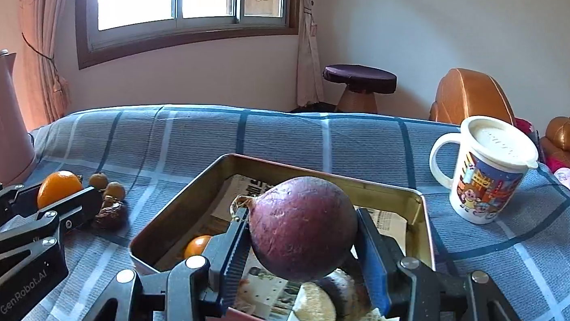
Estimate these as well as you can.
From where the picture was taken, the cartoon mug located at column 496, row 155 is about 0.181 m away.
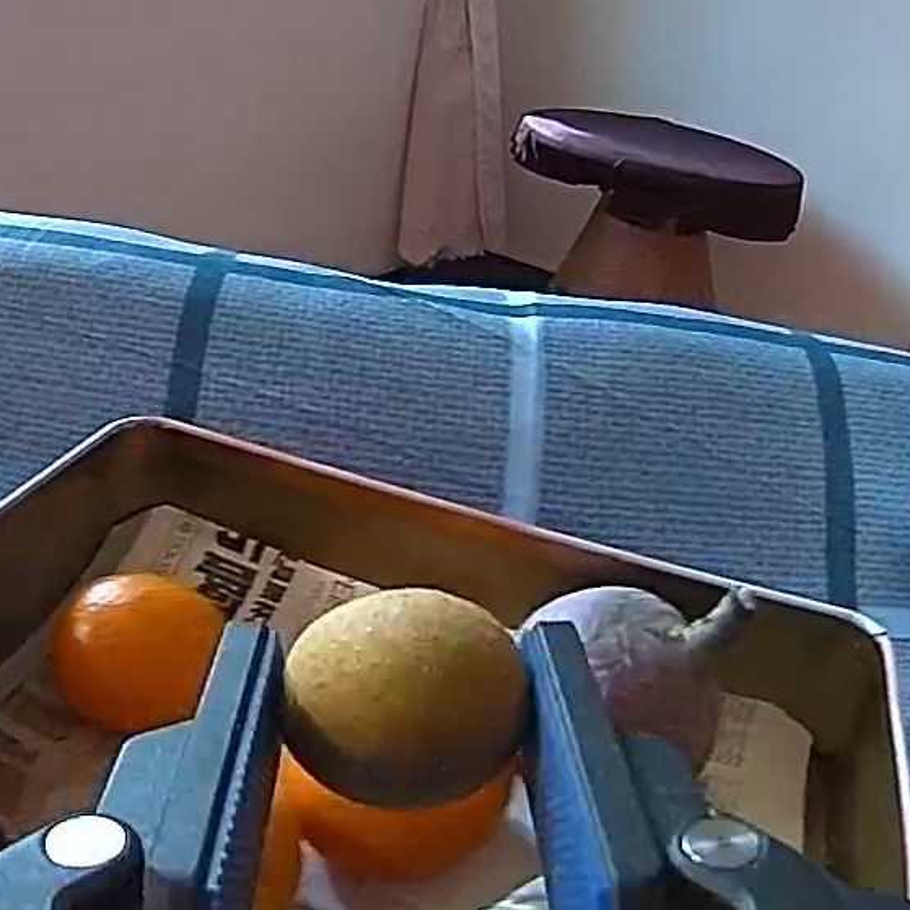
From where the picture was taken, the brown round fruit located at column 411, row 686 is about 0.104 m away.
